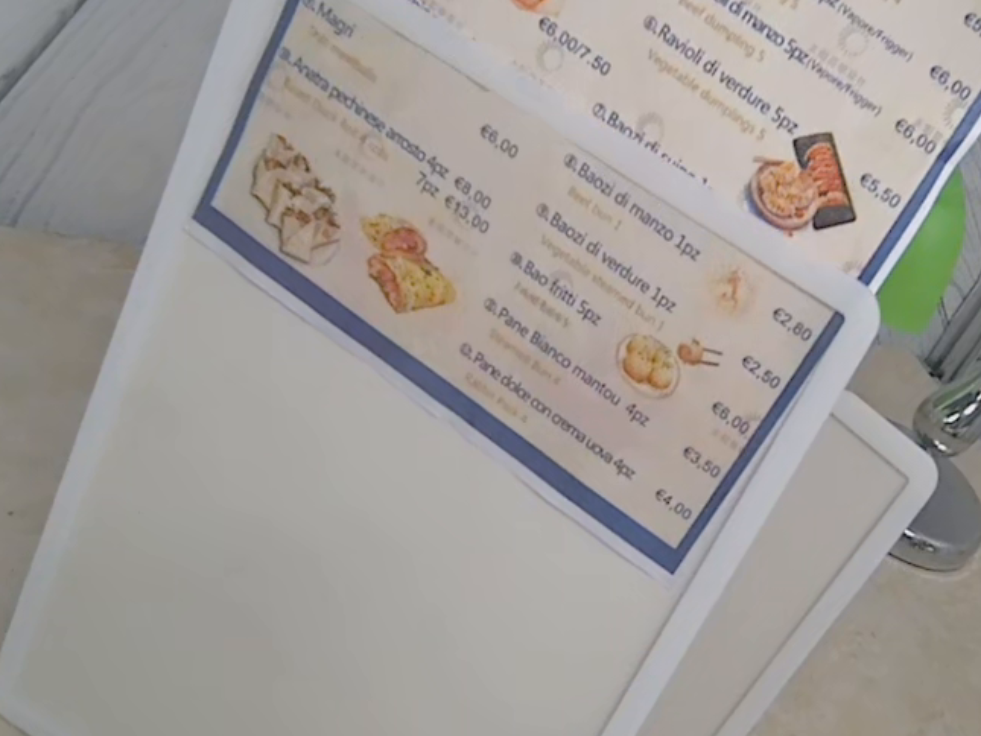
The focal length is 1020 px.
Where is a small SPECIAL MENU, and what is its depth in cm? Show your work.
Position in the image: (528, 285)
Edge pixels: (242, 108), (759, 447)
Size in the image = √((759 − 242)² + (447 − 108)²) = 618 px
Actual size ≈ 19.3 cm
Depth = focal length × actual size ÷ size in the image = 1020 × 19.3 ÷ 618 = 31.9 cm
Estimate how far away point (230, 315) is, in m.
0.34
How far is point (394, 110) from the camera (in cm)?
31.7
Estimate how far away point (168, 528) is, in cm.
36.3
